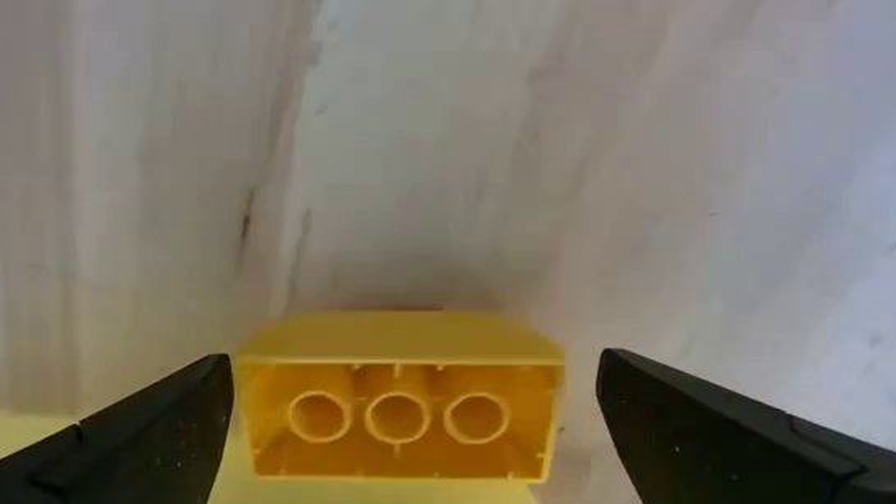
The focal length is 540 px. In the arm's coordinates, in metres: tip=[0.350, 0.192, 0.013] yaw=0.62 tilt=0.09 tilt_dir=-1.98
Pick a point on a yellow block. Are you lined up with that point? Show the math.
Yellow block: at (397, 398)
Going straight down, the gripper lands at: (430, 384)
Offset right in the image ~ -0.007 m
Offset up in the image ~ -0.001 m
Image right, in the arm's axes = (cos(yaw), sin(yaw)) = (cos(0.62), sin(0.62)) = (0.814, 0.581)
Image up, in the arm's axes = (-sin(yaw), cos(yaw)) = (-0.581, 0.814)
Move = offset right * image right + offset up * image up = -0.007 * (0.814, 0.581) + (-0.001) * (-0.581, 0.814) = (-0.005, -0.005) m
Goal = tip + move = (0.350, 0.192) + (-0.005, -0.005) = (0.345, 0.187) m
Distance to move = sqrt((-0.005)**2 + (-0.005)**2) = 0.007 m
Lined up (within 0.02 m)? 0.007 < 0.02, so yes
